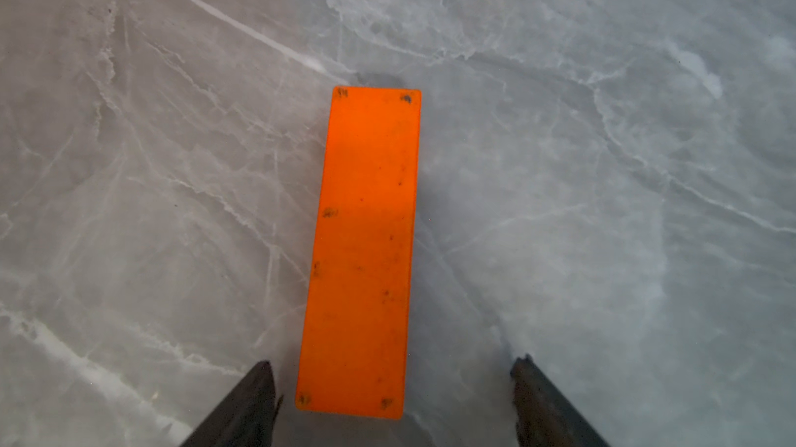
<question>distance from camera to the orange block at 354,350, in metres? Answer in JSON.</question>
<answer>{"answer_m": 0.089}</answer>
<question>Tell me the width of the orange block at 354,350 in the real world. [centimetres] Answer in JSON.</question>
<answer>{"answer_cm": 2.8}</answer>
